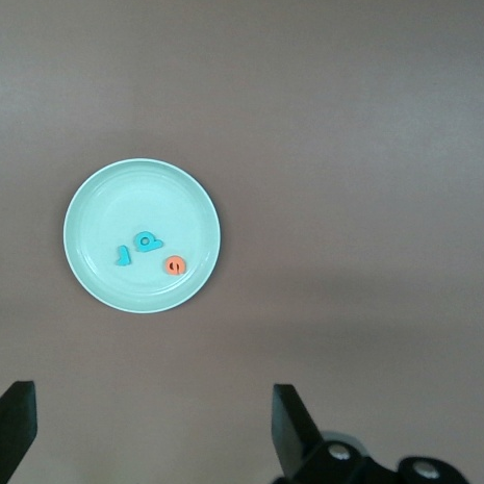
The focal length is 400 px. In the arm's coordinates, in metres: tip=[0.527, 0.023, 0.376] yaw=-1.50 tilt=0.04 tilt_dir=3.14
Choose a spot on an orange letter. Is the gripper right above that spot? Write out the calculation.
Orange letter: pixel (175, 265)
Going straight down, the gripper lands at: (174, 246)
Error right in the picture ≈ 0.001 m
Error up in the picture ≈ -0.025 m
Picture right, in the arm's axes = (cos(yaw), sin(yaw)) = (cos(-1.50), sin(-1.50)) = (0.071, -0.997)
Picture up, in the arm's axes = (-sin(yaw), cos(yaw)) = (0.997, 0.071)
Move = error right · picture right + error up · picture up = 0.001 · (0.071, -0.997) + (-0.025) · (0.997, 0.071) = (-0.025, -0.003) m
Target = tip + move = (0.527, 0.023) + (-0.025, -0.003) = (0.502, 0.020) m
Length of the move = √((-0.025)² + (-0.003)²) = 0.025 m
Lined up (within 0.02 m)? 0.025 ≥ 0.02, so no
